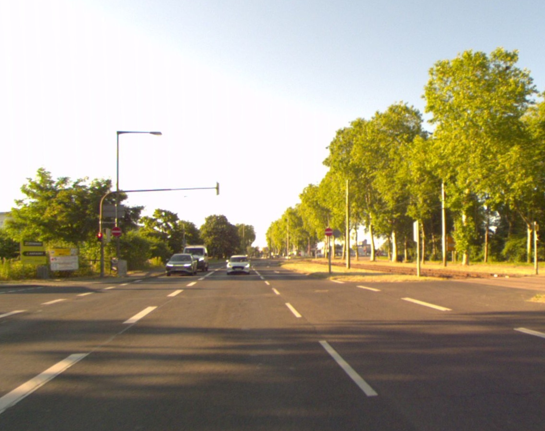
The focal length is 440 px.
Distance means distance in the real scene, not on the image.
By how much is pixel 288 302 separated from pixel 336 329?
5263mm

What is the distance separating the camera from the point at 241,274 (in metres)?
34.3

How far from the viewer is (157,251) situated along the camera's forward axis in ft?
179

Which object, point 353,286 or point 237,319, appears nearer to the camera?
point 237,319

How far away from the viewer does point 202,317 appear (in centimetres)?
1164

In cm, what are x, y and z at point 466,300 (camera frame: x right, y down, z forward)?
(640, 278, 1330)

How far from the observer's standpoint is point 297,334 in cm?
865

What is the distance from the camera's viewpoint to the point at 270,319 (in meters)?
10.9

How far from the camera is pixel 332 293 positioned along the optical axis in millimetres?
16879

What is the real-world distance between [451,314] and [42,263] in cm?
2345

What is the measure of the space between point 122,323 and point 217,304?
150 inches

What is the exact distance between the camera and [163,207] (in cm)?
6906

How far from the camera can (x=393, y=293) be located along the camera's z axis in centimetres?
1642

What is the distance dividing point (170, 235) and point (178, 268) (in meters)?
37.6

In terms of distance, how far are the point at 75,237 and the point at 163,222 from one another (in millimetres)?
34562

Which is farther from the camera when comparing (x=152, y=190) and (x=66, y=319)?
(x=152, y=190)

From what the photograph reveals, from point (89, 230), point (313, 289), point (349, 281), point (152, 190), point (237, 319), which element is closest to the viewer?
point (237, 319)

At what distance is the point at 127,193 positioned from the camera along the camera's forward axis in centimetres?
3502

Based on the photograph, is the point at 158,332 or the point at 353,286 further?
the point at 353,286

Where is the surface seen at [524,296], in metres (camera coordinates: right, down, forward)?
(8.74, 2.78, 13.73)

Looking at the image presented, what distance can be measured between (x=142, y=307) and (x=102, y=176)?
20.9 m

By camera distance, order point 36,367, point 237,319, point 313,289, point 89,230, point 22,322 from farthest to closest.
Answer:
1. point 89,230
2. point 313,289
3. point 22,322
4. point 237,319
5. point 36,367

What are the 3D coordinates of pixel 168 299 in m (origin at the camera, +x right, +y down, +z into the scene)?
(-3.51, 3.01, 16.10)
